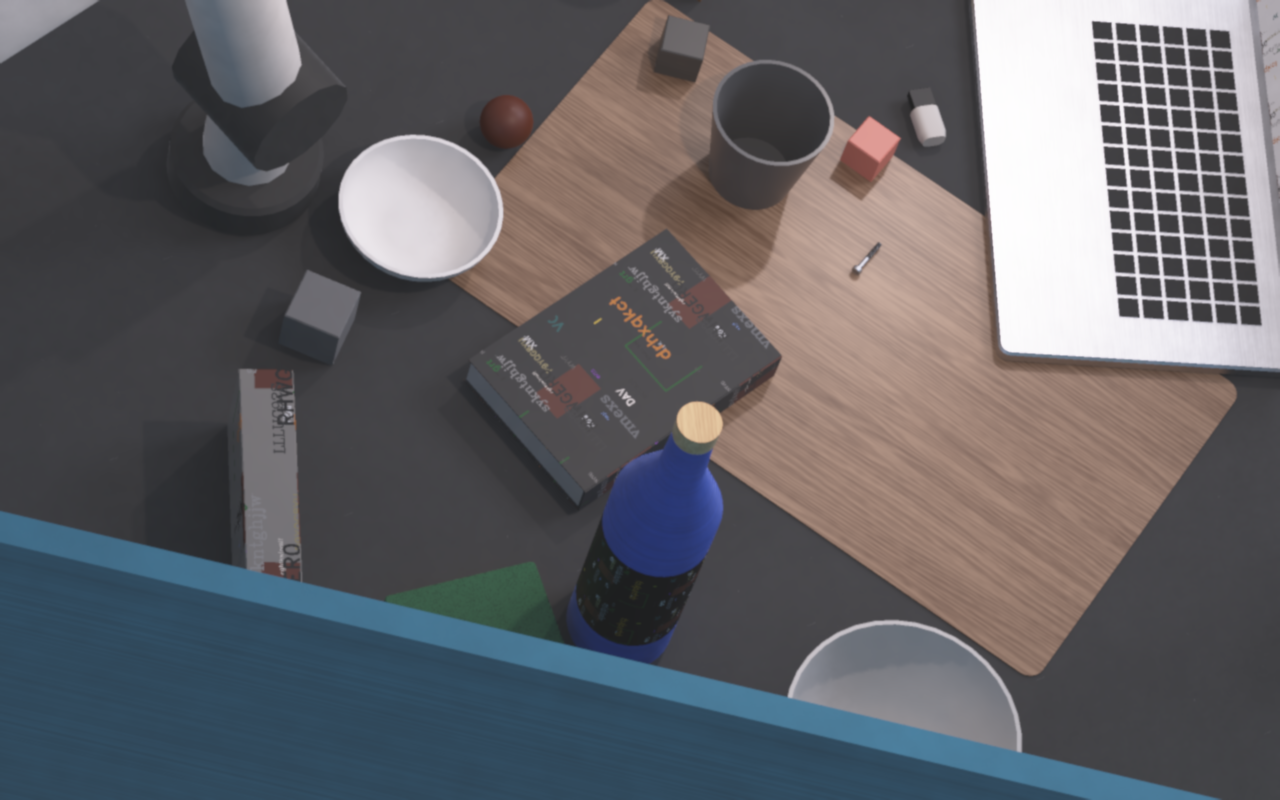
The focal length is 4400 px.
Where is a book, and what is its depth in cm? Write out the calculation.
Location: (620, 366)
Edge pixels: (516, 440), (726, 294)
Size in the image = √((726 − 516)² + (440 − 294)²) = 256 px
Actual size ≈ 19.4 cm
Distance = focal length × actual size ÷ size in the image = 4400 × 19.4 ÷ 256 = 333.4 cm
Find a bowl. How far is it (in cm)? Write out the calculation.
Location: (420, 208)
Edge pixels: (339, 208), (502, 208)
Size in the image = 502 − 339 = 163 px
Actual size ≈ 11.9 cm
Distance = focal length × actual size ÷ size in the image = 4400 × 11.9 ÷ 163 = 321.2 cm
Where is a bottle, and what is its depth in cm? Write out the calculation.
Location: (650, 544)
Edge pixels: (604, 511), (708, 550)
Size in the image = √((708 − 604)² + (550 − 511)²) = 111 px
Actual size ≈ 7.4 cm
Distance = focal length × actual size ÷ size in the image = 4400 × 7.4 ÷ 111 = 293.3 cm
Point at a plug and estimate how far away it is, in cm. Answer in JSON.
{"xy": [926, 117], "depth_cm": 334.1}
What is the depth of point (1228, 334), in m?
3.30
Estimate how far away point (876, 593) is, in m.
3.16
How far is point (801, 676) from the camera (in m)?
3.04
